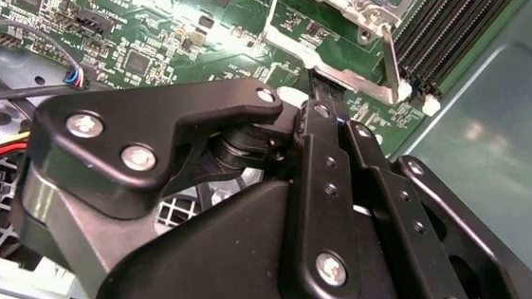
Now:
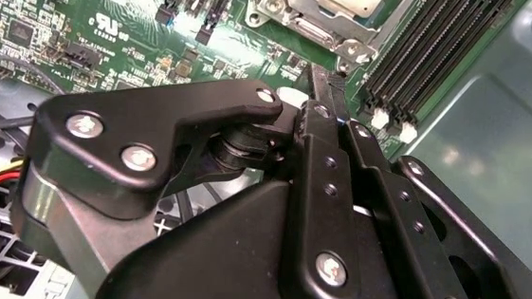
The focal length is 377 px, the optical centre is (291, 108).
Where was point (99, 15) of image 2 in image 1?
out of view
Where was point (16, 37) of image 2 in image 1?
[25, 3]
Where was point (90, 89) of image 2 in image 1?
[101, 60]
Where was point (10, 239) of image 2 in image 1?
hidden
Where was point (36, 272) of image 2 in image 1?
hidden
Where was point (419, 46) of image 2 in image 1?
[444, 13]
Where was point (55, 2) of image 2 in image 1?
out of view
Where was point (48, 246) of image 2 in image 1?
on the gripper
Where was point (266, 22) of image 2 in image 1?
out of view
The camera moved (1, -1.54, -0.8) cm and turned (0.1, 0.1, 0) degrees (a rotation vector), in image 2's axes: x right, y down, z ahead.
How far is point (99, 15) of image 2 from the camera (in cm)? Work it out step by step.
In image 1: out of view, so can't triangulate
Depth by eye: about 19.0 cm
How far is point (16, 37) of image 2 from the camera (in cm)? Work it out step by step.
In image 1: (25, 3)
Lens distortion: small
With the camera's turn undone = (25, 3) rotated by (-0.1, -0.1, 0) degrees = (24, 4)
Parallax in y = 4 - 37 = -33 px
Pixels from centre = 4 - 108 = -104 px
Depth = (focal length * move down - pixels from centre * move ahead) / parallax = (377 * (-1.54) - (-104) * (-0.8)) / (-33) = (-580.58 - 83.2) / (-33) = -663.78 / (-33) = 20.1 cm
